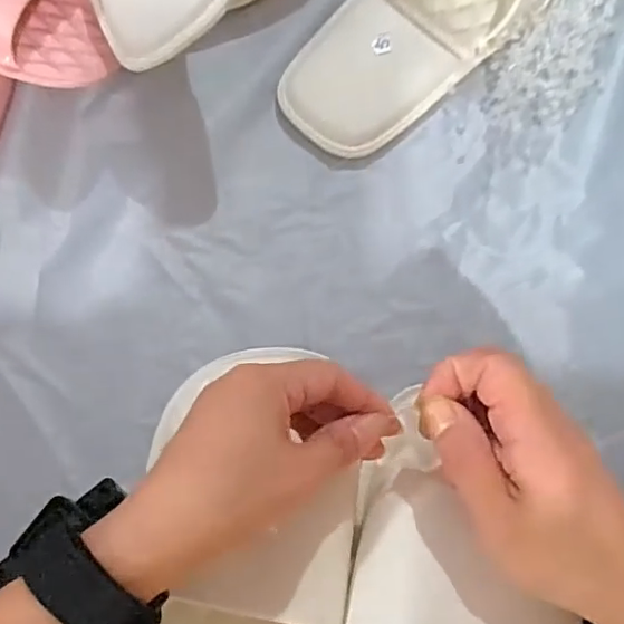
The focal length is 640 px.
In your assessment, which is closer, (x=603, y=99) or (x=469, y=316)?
(x=469, y=316)

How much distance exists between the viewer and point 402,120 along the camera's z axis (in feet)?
1.30

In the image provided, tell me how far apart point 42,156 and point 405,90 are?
213mm

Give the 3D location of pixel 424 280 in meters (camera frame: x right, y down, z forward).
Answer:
(0.058, -0.014, 0.376)

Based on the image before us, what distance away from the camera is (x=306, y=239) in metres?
0.38

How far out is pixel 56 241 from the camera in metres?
0.36

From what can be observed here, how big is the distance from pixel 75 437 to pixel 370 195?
0.22m

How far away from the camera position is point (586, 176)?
39.8 cm

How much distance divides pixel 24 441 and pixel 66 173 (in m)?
0.16

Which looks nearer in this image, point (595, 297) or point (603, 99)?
point (595, 297)

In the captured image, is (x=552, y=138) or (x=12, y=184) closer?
(x=12, y=184)

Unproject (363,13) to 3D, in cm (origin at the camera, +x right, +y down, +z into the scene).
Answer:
(2.4, -16.9, 40.9)

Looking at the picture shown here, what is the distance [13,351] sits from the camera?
0.34 m

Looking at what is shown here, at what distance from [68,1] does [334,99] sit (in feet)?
0.56

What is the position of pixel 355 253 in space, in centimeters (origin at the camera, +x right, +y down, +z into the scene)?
(2.1, -3.0, 38.1)

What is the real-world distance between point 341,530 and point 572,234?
0.21m

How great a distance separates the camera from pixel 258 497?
222 millimetres

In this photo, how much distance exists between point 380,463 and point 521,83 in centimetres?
23.1

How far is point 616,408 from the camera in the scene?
355mm

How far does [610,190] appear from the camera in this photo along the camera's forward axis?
0.40 metres

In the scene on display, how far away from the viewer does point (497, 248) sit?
383 mm
